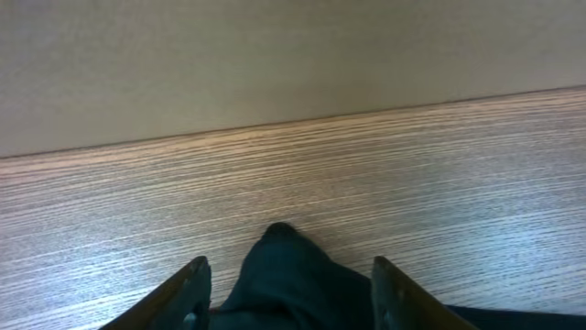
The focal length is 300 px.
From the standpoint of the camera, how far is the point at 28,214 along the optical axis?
0.197 metres

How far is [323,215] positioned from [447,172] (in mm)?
104

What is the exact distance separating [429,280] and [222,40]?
0.655 ft

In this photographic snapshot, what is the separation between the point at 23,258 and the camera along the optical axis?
0.190 m

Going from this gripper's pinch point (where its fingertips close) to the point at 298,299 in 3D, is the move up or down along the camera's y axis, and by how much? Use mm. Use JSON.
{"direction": "down", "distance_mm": 46}

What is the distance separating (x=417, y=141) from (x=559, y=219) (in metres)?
0.123

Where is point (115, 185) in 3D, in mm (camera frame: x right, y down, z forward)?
(-125, 14, 207)

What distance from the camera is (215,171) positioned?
0.708 ft

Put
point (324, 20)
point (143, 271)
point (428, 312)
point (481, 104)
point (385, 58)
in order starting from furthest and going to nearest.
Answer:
point (481, 104) → point (143, 271) → point (385, 58) → point (324, 20) → point (428, 312)

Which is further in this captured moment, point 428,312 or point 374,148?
point 374,148

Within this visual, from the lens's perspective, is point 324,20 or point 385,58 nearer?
point 324,20

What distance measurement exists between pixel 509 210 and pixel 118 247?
0.284m

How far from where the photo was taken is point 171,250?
198 millimetres

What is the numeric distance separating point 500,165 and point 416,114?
0.078 m

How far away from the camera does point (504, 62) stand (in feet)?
0.657

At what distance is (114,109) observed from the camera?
17.3 cm

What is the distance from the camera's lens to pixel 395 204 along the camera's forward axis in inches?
8.65

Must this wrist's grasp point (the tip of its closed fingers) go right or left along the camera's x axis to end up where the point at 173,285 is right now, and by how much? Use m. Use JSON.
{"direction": "left", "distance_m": 0.028}

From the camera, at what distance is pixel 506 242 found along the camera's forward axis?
21.8cm

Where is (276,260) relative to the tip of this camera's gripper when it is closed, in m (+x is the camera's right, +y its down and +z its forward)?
(-0.010, 0.025, 0.089)

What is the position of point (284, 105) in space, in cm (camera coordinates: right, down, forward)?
(-0.6, -4.1, 20.6)

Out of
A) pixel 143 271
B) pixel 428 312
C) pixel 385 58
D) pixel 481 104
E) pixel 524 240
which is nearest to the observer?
pixel 428 312

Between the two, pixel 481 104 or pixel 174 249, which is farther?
pixel 481 104

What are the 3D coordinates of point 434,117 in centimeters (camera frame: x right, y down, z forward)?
(11.6, -3.9, 24.4)

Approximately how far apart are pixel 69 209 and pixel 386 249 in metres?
0.221

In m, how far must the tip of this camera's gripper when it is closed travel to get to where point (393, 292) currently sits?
0.033

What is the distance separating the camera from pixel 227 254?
0.200 m
